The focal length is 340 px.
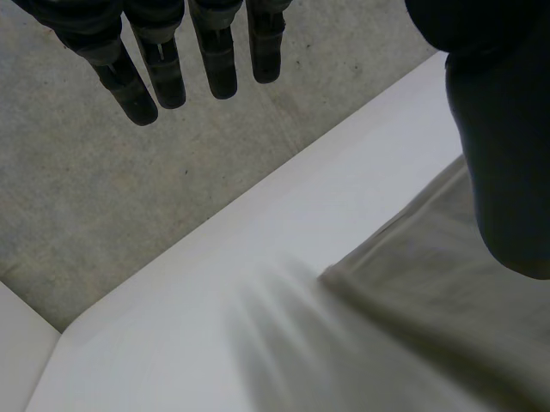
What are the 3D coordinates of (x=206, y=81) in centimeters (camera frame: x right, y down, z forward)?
(-12.9, -23.8, 63.0)

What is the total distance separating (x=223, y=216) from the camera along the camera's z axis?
63.3cm

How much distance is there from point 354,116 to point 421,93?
149 mm

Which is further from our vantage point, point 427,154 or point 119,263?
point 119,263

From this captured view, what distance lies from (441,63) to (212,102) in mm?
475

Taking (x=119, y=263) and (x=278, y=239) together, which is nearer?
(x=278, y=239)

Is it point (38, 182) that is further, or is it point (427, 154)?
point (38, 182)

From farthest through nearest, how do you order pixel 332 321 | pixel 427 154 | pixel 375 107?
pixel 375 107
pixel 427 154
pixel 332 321

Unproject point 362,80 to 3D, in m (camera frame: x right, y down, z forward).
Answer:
(0.189, -0.282, 0.735)

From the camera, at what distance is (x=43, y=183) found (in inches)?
22.56

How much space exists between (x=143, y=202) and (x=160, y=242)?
3.29 inches

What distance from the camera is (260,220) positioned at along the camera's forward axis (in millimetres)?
507

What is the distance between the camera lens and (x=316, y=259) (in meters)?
0.334

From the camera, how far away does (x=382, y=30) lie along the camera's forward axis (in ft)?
2.392

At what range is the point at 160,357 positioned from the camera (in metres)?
0.342

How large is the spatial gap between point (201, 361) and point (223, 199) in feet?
1.362

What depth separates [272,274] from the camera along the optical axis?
357mm

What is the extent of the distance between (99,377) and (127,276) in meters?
0.285

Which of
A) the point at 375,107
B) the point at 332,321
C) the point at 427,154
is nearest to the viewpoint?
the point at 332,321

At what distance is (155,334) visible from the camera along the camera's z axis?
390 mm

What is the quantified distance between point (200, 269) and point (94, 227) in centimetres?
26.9

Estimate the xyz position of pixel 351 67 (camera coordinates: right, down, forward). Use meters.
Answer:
(0.161, -0.304, 0.721)

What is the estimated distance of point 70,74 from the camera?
0.556m
